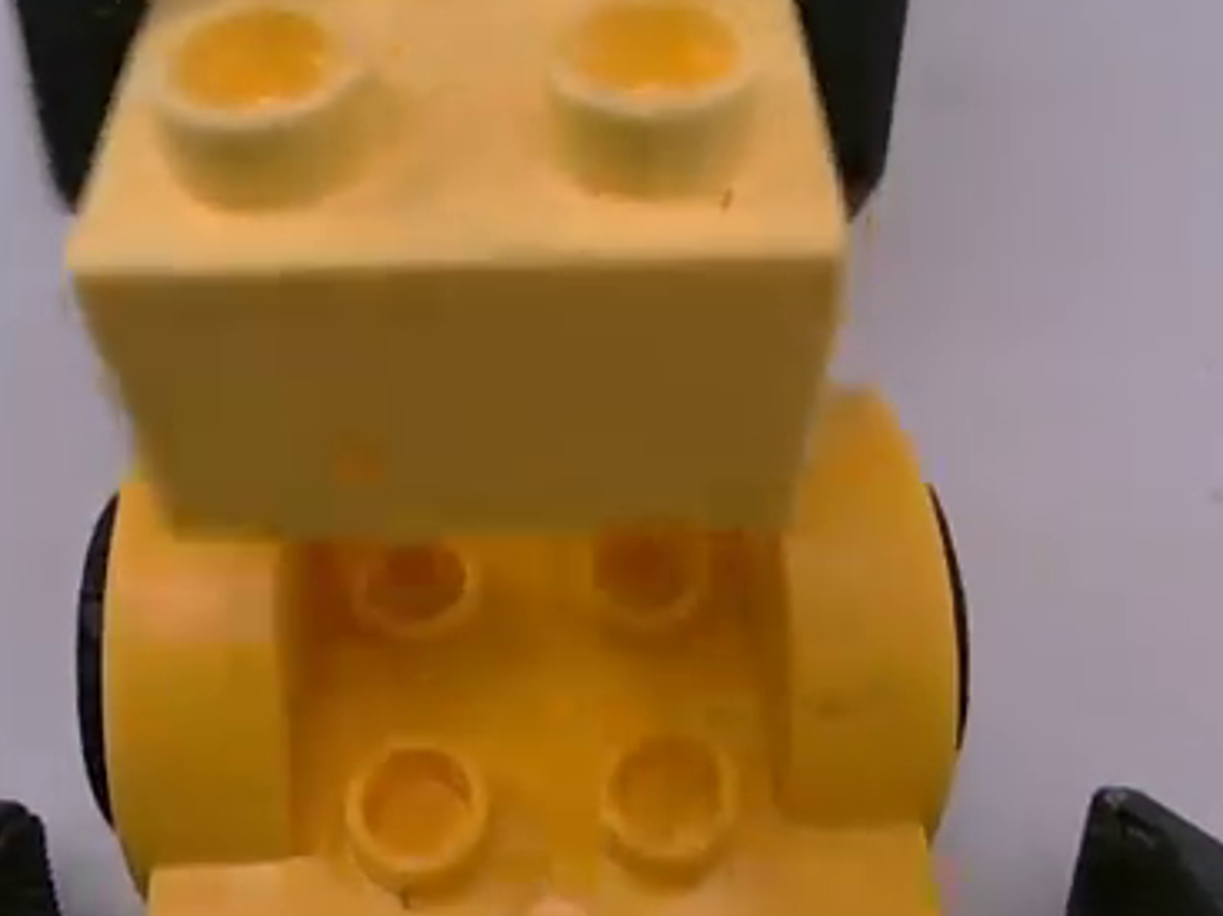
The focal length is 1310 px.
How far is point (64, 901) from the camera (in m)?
0.103
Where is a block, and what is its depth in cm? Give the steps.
Location: (461, 224)
Edge pixels: (86, 187), (829, 171)
Apparent size = sqrt((829 - 86)^2 + (187 - 171)^2) = 743 px
Real size ≈ 3.2 cm
Depth = focal length * real size / apparent size = 1310 * 3.2 / 743 = 5.6 cm
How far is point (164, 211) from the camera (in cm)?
5.6
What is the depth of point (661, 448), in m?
0.063
